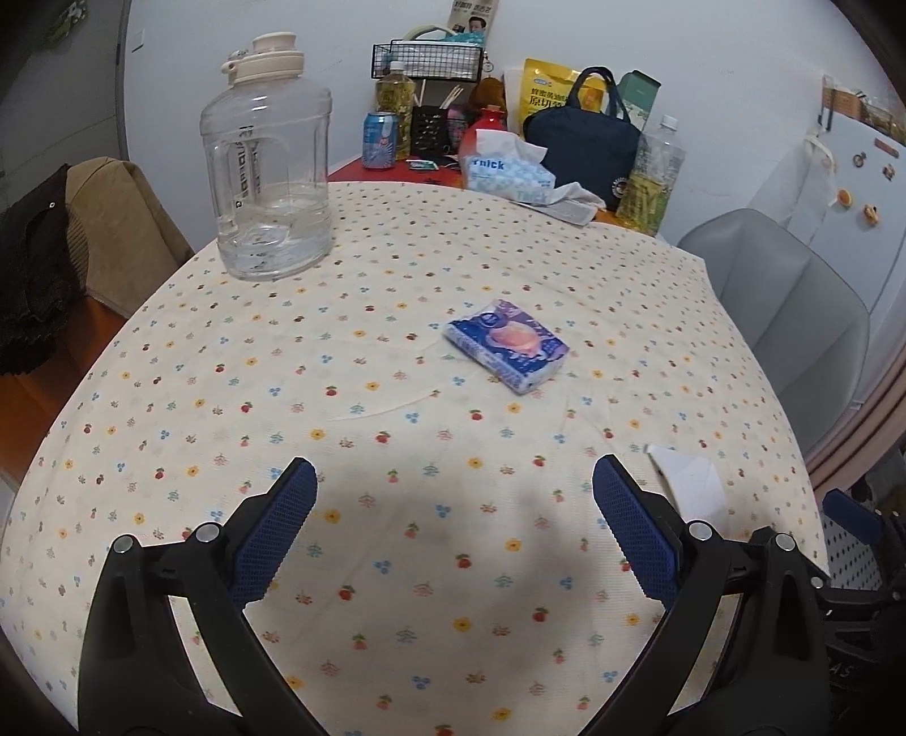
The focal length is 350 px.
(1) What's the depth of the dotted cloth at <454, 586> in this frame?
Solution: About 0.136m
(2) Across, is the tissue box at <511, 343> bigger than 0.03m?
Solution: Yes
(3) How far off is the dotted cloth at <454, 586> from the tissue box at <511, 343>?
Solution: About 0.156m
